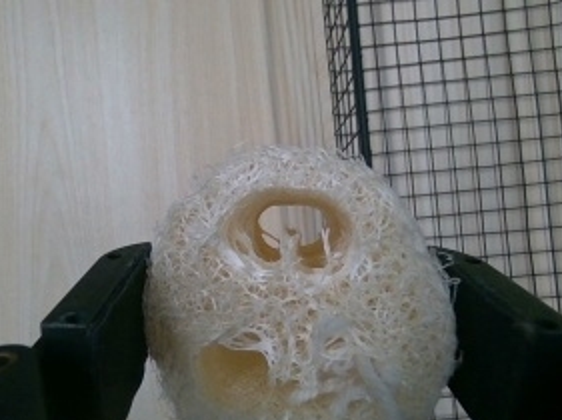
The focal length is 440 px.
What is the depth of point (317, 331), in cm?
7.7
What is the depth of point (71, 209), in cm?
26.2
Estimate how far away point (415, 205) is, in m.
0.25
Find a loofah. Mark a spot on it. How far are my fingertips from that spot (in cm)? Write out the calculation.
Where the fingertips would meet: at (277, 273), depth ~ 11.2 cm
Loofah: at (301, 333), depth ~ 7.8 cm
Forward = object depth - fingertip depth = 7.8 - 11.2 = -3.4 cm
Right of the fingertips ~ 0.2 cm
Down from the fingertips ~ 0.8 cm
Straight-line distance = sqrt(forward**2 + right**2 + down**2) = sqrt((-3.4)**2 + 0.2**2 + 0.8**2) = 3.5 cm
